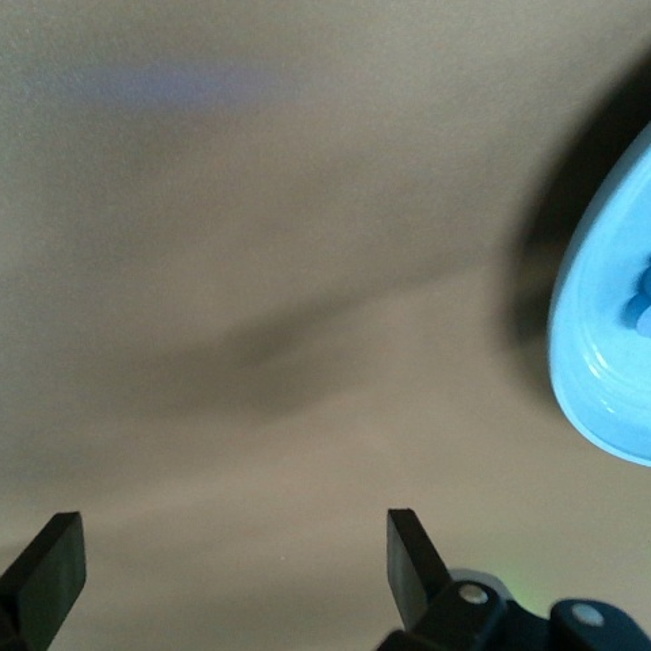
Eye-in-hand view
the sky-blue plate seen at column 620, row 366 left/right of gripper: Right
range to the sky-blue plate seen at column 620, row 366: 8 inches
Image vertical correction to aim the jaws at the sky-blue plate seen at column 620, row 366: Up
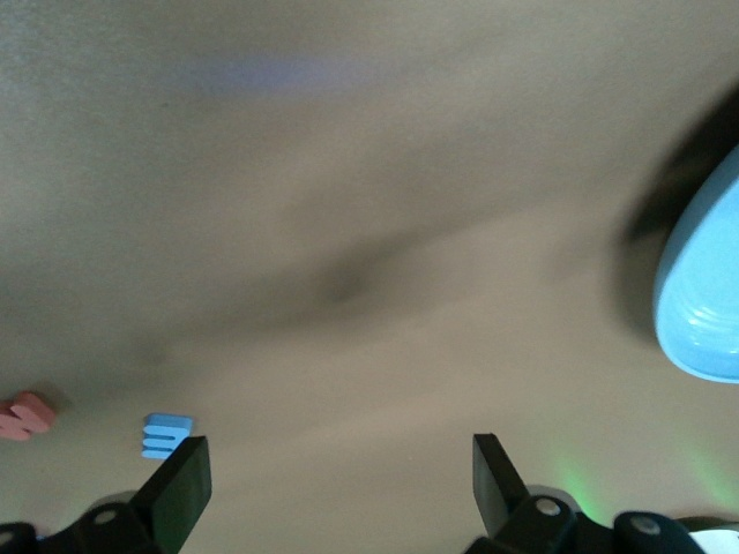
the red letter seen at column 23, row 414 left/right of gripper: Left
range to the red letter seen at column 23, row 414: 9 inches
